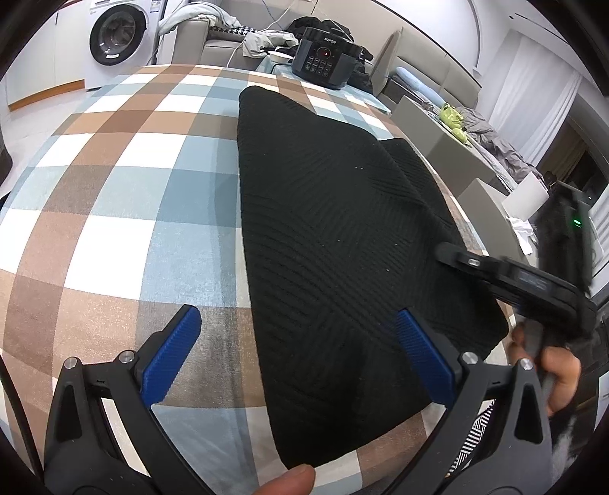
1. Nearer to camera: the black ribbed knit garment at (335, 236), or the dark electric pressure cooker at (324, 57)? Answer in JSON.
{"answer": "black ribbed knit garment"}
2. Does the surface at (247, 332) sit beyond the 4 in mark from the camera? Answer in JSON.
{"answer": true}
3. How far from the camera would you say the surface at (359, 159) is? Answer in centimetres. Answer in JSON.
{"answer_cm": 24.3}
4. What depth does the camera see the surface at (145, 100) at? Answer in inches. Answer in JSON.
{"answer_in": 9.3}
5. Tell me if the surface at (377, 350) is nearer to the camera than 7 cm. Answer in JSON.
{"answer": false}
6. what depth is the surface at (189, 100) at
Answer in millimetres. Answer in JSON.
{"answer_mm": 266}
